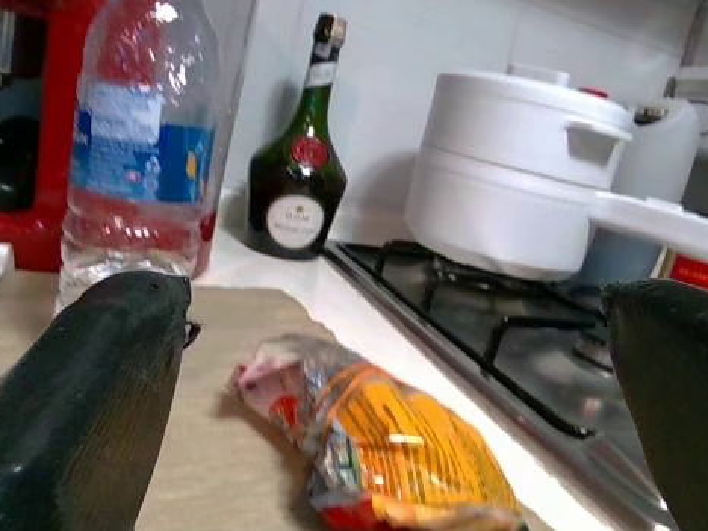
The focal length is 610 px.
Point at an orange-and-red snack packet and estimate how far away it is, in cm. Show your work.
Pixel: (383, 447)
Edge pixels: (336, 529), (417, 390)
Size in the image = sqrt((417 - 336)^2 + (529 - 390)^2) = 161 px
Physical size: about 6.3 cm
Distance from the camera = focal length * physical size / size in the image = 610 * 6.3 / 161 = 23.9 cm
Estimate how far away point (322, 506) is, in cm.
22.8
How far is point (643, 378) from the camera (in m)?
0.089
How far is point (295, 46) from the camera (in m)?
0.690
